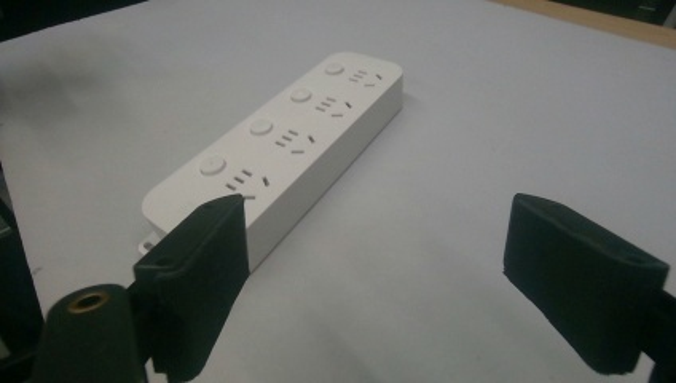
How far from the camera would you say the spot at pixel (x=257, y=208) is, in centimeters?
18.0
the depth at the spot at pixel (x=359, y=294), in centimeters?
17.8
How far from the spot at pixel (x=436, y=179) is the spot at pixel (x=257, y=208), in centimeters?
11.9
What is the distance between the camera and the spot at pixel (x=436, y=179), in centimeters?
23.1
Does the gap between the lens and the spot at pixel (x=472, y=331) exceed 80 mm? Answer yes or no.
yes
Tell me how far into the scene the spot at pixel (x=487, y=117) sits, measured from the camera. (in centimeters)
27.4
